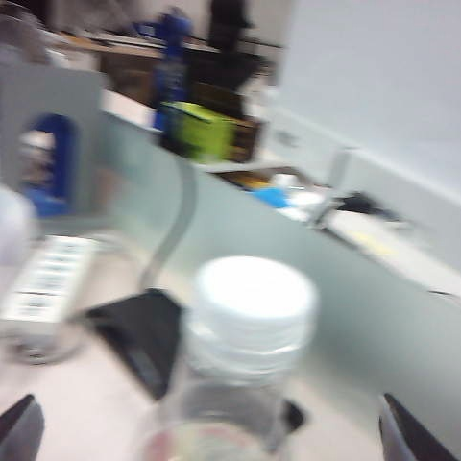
Input: Relative to the hand, does the white power strip fall on the left or right?
Output: Left
Input: How far is it, along the gripper's heading, from the fingertips to the white power strip?
Output: Approximately 0.255 meters
Input: sideways move needed to align with the plastic bottle?
Output: Right 0.008 meters
